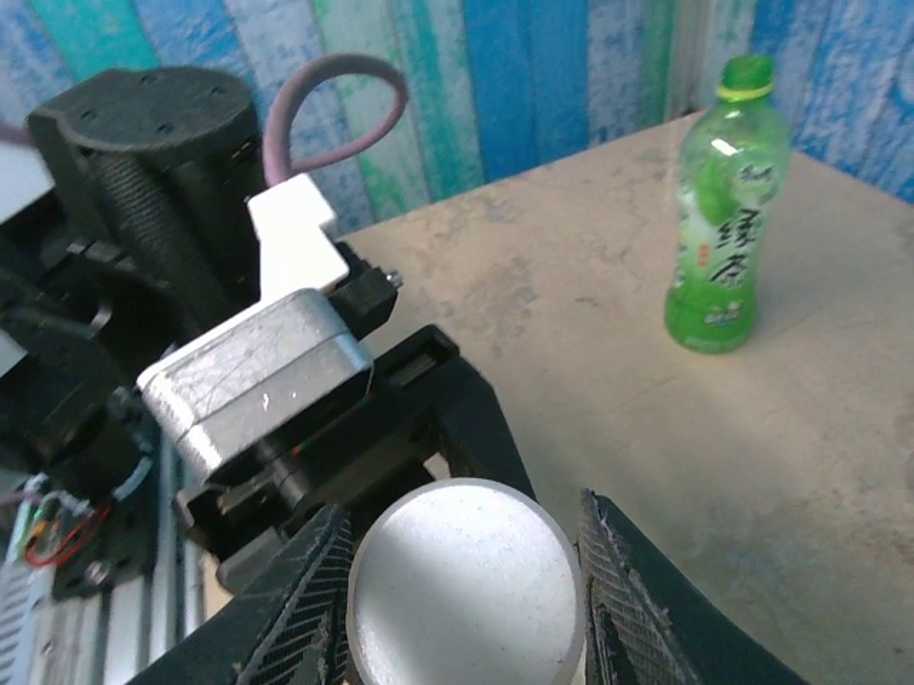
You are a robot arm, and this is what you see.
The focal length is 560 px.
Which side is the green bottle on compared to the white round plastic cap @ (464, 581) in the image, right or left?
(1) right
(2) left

1

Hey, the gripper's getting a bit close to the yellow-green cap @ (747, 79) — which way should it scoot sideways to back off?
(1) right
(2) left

2

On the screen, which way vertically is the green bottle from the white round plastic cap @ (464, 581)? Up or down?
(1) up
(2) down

1

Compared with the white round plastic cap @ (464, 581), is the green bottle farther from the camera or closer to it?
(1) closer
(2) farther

2

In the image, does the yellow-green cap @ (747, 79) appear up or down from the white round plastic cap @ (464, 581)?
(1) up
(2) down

1

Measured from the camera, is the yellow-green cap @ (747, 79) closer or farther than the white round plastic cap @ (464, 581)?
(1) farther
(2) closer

1

